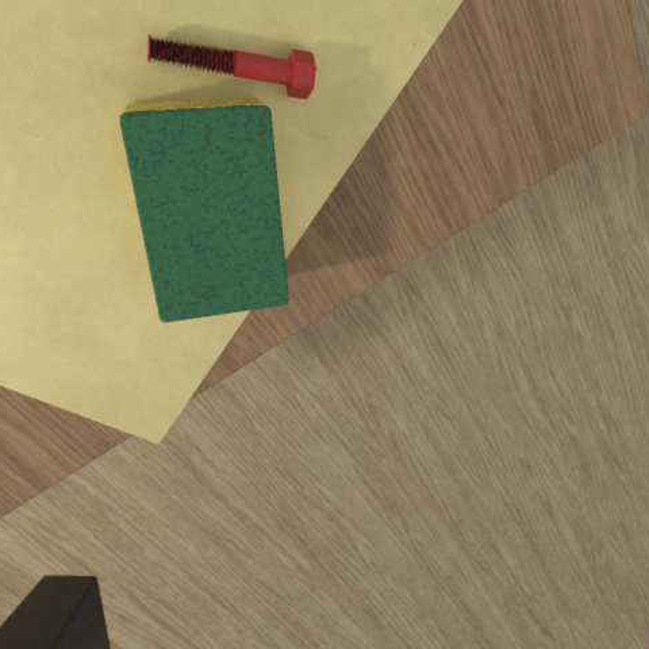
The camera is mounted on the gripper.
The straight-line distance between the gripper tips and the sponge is 22 cm.
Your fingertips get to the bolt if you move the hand 7 cm left, 10 cm up and 22 cm forward.
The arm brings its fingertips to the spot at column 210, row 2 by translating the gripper 8 cm left, 12 cm up and 23 cm forward.
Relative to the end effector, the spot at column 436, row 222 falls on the right.
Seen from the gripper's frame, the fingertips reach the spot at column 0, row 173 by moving 18 cm left, 5 cm up and 21 cm forward.
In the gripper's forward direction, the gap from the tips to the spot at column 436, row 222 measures 28 cm.
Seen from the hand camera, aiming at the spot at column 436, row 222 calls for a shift up.
